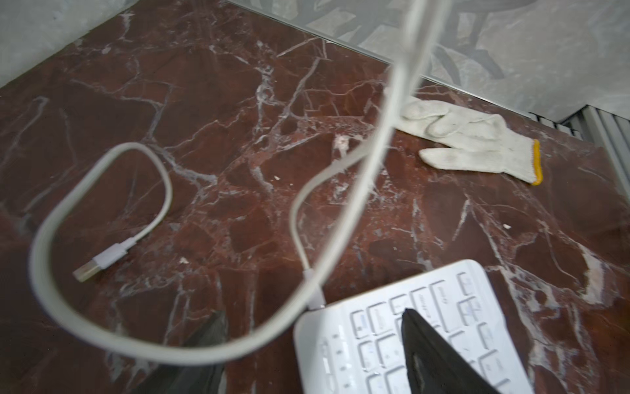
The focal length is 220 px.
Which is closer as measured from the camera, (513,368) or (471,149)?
(513,368)

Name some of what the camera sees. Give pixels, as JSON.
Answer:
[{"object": "white cable", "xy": [293, 219]}, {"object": "plug", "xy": [315, 297]}]

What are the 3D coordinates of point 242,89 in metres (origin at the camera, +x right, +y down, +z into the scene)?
(-0.085, -0.120, 0.265)

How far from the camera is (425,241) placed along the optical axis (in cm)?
21.4

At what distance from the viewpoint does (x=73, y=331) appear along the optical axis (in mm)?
144

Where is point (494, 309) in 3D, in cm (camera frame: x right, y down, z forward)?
(13.0, 7.6, 15.8)

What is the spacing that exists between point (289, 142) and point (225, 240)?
4.56 inches

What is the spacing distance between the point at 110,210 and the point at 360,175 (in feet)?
0.741

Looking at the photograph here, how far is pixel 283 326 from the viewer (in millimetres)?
163

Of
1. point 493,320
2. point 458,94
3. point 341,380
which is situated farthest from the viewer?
point 458,94

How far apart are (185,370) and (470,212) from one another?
0.897 feet

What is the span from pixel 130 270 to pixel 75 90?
0.196m

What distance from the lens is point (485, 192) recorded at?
0.256m

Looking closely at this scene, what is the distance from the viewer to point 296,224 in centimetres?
20.1

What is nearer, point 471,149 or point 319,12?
point 471,149

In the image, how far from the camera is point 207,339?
0.255 ft

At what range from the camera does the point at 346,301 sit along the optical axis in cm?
14.2

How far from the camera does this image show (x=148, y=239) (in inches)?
6.91
